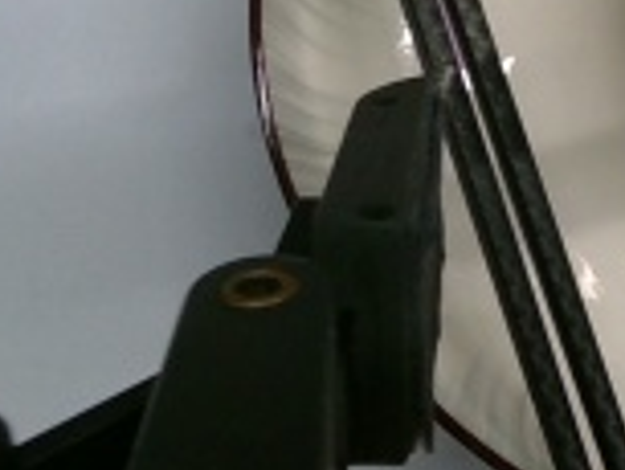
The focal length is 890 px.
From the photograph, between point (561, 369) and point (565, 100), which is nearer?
point (561, 369)

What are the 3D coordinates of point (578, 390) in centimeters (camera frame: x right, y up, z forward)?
(4.0, -2.3, 13.0)

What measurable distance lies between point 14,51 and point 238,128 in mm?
41

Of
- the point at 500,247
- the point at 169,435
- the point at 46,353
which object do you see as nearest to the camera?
the point at 169,435

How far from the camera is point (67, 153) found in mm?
165

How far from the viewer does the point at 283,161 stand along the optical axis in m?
0.136

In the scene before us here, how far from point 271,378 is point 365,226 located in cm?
1.7

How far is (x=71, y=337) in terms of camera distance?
158mm

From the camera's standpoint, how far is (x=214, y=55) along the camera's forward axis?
0.566 feet

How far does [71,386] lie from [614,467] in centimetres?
8.7

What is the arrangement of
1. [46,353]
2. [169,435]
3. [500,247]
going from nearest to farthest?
[169,435]
[500,247]
[46,353]

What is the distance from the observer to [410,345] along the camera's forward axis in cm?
7.6

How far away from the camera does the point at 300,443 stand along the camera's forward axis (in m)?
0.058

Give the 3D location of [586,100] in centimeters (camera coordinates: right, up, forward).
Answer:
(5.5, 2.7, 17.3)

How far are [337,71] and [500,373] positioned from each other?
6.0cm

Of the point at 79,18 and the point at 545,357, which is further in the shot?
the point at 79,18

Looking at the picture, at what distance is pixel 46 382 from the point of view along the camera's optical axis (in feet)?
0.513

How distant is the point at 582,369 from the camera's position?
129 millimetres

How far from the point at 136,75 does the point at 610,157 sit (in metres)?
0.092

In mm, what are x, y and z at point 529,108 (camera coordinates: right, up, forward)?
(43, 25, 171)

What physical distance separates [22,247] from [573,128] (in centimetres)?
10.2

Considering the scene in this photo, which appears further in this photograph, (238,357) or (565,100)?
(565,100)

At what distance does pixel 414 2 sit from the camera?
12.6 centimetres
